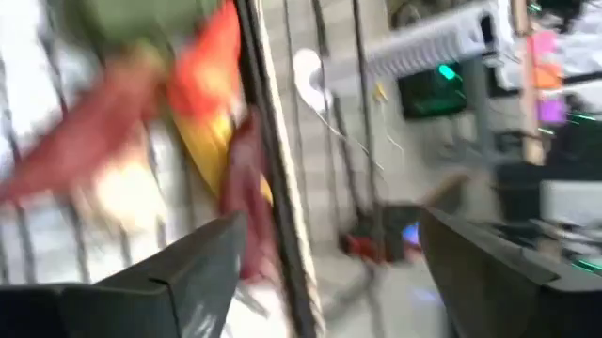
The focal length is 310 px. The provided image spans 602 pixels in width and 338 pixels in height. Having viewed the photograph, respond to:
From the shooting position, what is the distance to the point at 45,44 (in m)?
0.193

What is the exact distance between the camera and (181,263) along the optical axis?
6.6 centimetres

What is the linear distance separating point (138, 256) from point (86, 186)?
0.071 metres

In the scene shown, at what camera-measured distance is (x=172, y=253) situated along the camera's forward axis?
71mm

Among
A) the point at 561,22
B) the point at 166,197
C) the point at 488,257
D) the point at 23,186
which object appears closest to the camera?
the point at 488,257

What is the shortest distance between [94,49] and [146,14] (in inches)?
1.79

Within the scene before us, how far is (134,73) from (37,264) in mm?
134

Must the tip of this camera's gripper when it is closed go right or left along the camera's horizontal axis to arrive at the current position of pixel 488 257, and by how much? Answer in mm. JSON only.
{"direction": "right", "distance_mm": 33}

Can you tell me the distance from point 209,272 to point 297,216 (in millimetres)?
274

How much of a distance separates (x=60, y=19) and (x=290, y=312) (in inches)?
13.07

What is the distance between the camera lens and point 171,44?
23.0 centimetres

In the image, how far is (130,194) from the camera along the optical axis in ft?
0.690

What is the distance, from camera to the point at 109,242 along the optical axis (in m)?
0.216

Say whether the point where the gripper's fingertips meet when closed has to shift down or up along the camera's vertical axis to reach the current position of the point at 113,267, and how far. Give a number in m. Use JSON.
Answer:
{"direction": "down", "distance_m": 0.051}

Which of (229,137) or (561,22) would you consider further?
(561,22)

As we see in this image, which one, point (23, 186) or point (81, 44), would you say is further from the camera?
point (81, 44)

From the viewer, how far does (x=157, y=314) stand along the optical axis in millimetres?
54

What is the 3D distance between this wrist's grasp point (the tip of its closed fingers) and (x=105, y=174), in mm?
160

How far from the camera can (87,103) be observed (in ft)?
0.599

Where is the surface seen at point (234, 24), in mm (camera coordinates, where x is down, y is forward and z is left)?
(-123, 255, 57)

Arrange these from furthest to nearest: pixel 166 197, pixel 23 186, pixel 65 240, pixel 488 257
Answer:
pixel 166 197 > pixel 65 240 > pixel 23 186 > pixel 488 257

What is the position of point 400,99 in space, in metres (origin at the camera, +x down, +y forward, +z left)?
(-0.444, 1.911, -0.613)

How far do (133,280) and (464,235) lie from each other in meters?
0.080

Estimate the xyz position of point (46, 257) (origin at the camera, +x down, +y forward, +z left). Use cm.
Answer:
(5.5, 19.0, 16.2)

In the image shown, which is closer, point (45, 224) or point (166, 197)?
point (45, 224)

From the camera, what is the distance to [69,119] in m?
0.178

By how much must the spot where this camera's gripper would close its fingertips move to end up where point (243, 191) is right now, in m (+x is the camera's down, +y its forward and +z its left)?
(-0.002, 0.132, 0.058)
